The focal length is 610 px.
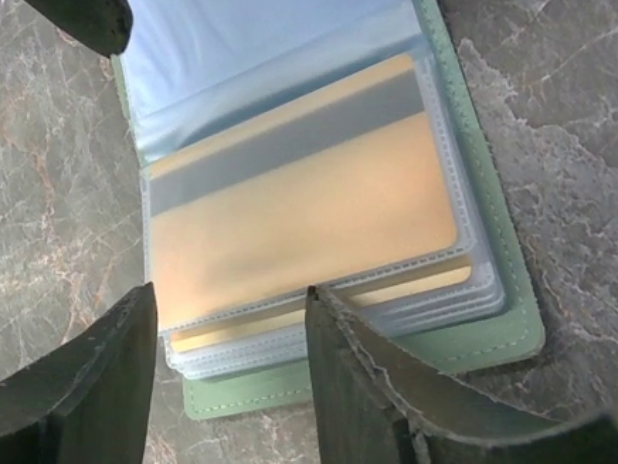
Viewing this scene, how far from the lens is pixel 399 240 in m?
0.148

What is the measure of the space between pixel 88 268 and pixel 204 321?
0.070 metres

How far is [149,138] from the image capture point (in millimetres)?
194

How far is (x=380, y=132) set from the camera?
0.156 meters

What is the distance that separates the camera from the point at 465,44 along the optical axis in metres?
0.166

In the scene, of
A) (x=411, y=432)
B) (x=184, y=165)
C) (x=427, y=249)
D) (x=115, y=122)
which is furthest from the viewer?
(x=115, y=122)

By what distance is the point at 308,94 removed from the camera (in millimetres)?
169

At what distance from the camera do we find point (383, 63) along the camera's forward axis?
16.1cm

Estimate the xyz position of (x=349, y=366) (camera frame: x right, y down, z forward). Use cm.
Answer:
(0.6, 2.0, 9.4)

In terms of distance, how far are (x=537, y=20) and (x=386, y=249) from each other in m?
0.069

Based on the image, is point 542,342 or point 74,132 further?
point 74,132

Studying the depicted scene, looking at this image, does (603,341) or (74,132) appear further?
(74,132)

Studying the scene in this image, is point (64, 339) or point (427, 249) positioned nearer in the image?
point (427, 249)

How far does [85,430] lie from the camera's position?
2.91 inches

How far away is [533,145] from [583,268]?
0.104ft

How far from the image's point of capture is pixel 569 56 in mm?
156

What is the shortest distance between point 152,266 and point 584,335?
11.3cm

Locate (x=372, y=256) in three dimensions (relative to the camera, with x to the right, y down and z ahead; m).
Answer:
(0.015, 0.006, 0.150)

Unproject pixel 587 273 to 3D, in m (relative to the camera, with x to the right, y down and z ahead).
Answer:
(0.065, 0.010, 0.152)

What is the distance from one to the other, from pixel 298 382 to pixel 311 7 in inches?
4.21

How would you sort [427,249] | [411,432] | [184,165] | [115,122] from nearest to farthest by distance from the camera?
[411,432]
[427,249]
[184,165]
[115,122]

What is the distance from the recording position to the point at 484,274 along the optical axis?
14.6 centimetres

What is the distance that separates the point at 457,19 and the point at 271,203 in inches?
2.71
